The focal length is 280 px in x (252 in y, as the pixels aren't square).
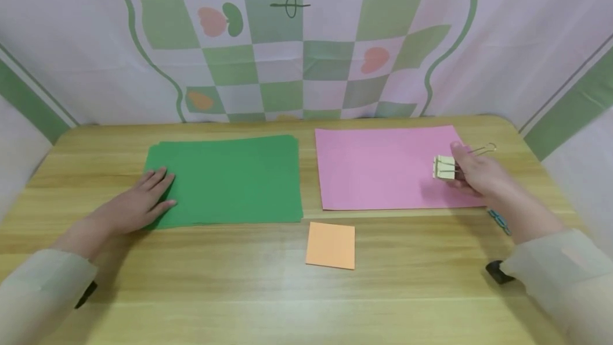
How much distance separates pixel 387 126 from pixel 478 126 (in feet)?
0.656

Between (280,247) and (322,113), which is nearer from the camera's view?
(280,247)

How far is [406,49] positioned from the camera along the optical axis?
0.491 m

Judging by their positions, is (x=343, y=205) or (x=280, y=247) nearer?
(x=280, y=247)

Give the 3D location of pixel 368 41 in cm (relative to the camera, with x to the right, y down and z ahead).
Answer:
(10.0, -23.6, 45.2)

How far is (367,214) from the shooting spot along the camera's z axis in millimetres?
484

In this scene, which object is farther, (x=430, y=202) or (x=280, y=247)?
(x=430, y=202)

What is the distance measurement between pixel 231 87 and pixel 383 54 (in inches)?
11.25

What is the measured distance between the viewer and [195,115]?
1.992 feet

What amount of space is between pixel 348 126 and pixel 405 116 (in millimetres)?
138

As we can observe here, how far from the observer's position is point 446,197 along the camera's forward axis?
1.683ft

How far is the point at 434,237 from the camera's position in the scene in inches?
18.22

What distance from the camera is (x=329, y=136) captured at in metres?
0.592

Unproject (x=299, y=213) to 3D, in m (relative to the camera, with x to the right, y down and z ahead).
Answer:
(-0.013, 0.080, 0.488)

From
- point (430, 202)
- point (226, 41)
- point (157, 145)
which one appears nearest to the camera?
point (226, 41)

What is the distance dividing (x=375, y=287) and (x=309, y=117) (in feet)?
1.318

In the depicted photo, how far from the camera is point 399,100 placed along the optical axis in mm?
600

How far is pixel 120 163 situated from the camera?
0.549m

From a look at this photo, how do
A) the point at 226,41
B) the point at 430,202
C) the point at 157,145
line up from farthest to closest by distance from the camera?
the point at 157,145
the point at 430,202
the point at 226,41

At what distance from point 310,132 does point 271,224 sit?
9.60 inches

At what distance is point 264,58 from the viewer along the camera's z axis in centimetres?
47.8

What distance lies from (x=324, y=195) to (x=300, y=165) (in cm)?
8.5

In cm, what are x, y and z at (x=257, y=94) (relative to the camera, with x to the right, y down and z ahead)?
(-10.0, -17.6, 55.4)
